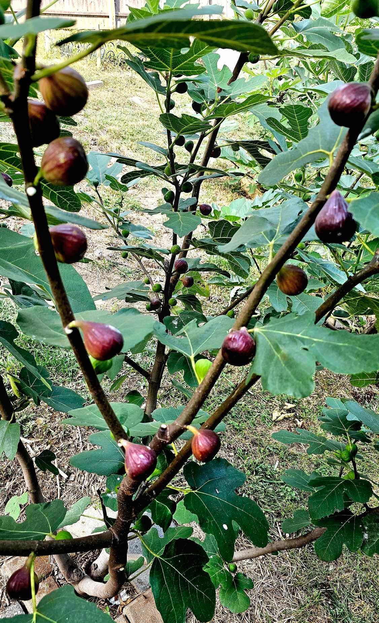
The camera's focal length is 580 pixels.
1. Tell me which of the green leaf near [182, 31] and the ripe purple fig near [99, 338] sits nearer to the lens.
The green leaf.
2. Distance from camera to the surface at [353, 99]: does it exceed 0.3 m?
Yep.
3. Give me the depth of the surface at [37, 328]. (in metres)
Around 0.650 m.
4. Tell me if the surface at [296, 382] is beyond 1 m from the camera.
Nope.
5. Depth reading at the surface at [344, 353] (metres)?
Around 0.624 m.
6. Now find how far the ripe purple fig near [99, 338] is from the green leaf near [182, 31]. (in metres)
Around 0.279 m.
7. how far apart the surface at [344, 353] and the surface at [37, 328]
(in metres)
Around 0.340 m.
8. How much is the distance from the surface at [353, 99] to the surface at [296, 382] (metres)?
Around 0.292 m.
